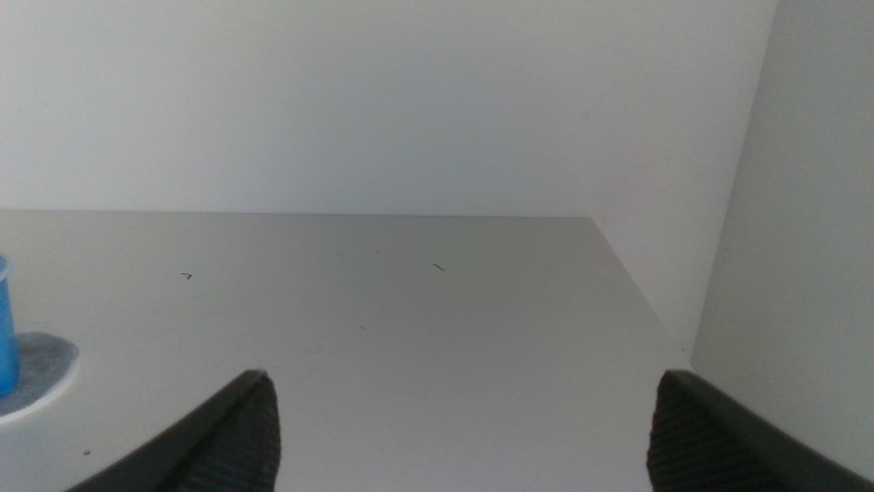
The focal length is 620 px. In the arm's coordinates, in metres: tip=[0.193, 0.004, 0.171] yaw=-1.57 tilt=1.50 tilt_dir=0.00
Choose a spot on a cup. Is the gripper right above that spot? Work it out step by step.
Cup: pixel (7, 330)
Where the gripper would land: below the image
Error right in the image ≈ -0.263 m
Error up in the image ≈ 0.223 m
Image right, in the arm's axes = (cos(yaw), sin(yaw)) = (cos(-1.57), sin(-1.57)) = (0.001, -1.000)
Image up, in the arm's axes = (-sin(yaw), cos(yaw)) = (1.000, 0.001)
Move = error right * image right + error up * image up = -0.263 * (0.001, -1.000) + 0.223 * (1.000, 0.001) = (0.223, 0.263) m
Goal = tip + move = (0.193, 0.004) + (0.223, 0.263) = (0.416, 0.267) m
Length of the move = sqrt(0.223^2 + 0.263^2) = 0.345 m
Lined up (within 0.02 m)? 0.345 >= 0.02, so no
